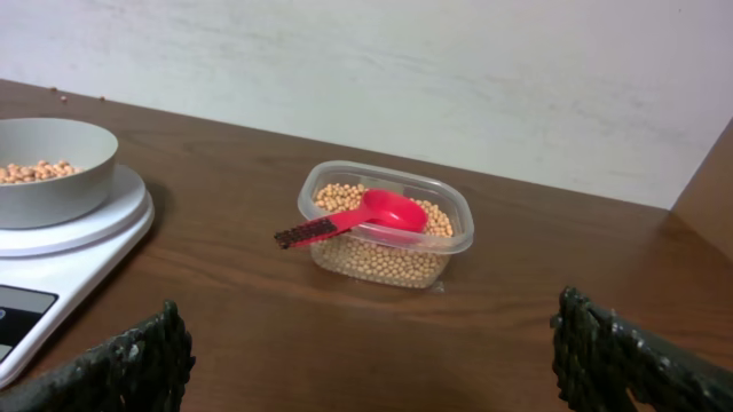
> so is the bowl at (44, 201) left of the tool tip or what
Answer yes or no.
yes
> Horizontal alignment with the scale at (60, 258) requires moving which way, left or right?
left
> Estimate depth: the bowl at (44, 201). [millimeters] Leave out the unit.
259
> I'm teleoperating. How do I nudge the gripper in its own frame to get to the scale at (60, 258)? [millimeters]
left 227, down 80, forward 160
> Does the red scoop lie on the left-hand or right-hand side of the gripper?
right
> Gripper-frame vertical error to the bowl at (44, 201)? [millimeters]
down 35
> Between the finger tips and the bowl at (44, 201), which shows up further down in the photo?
the finger tips
